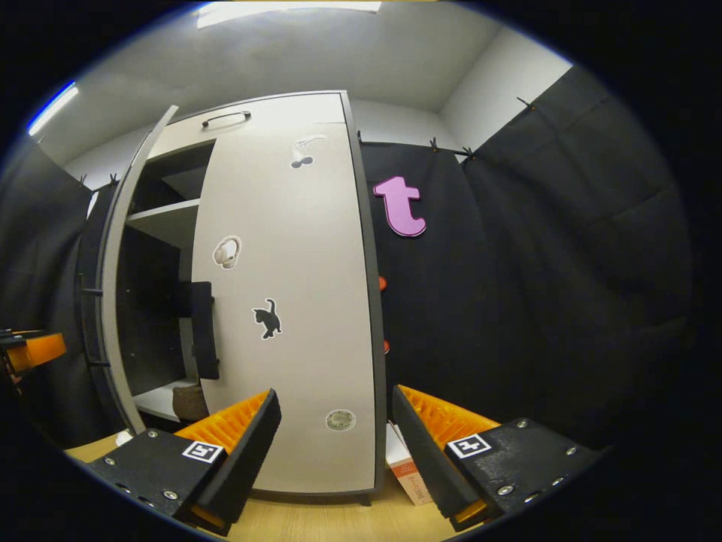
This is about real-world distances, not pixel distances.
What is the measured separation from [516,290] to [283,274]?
30.93 inches

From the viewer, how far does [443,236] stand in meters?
0.858

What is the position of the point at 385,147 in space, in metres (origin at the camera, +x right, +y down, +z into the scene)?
(0.127, -0.627, 0.943)

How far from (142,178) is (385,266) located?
792mm

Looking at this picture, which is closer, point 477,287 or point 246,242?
point 246,242

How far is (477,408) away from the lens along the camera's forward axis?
69.9 cm

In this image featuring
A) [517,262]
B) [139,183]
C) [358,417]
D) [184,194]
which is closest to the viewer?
[358,417]

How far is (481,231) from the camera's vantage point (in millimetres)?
865

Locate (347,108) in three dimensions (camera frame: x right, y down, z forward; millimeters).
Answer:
(-15, -387, 395)

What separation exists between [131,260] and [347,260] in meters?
0.487

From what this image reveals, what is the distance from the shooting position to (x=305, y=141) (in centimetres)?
35.2

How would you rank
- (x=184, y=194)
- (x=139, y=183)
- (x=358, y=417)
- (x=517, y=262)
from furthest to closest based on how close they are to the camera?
(x=517, y=262) > (x=184, y=194) > (x=139, y=183) > (x=358, y=417)

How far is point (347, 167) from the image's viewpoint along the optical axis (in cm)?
34.8

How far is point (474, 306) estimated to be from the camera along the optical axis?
31.46 inches

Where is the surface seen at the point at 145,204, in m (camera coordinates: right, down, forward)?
(-0.508, -0.191, 0.379)

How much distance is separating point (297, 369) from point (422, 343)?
0.583m

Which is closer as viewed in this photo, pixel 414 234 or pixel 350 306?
pixel 350 306

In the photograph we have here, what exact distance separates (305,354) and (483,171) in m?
1.047

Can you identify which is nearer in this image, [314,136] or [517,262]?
[314,136]

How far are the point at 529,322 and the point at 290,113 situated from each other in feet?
3.124

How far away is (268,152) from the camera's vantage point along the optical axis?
340 millimetres

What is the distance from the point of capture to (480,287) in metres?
0.817

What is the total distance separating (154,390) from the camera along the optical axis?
346 millimetres
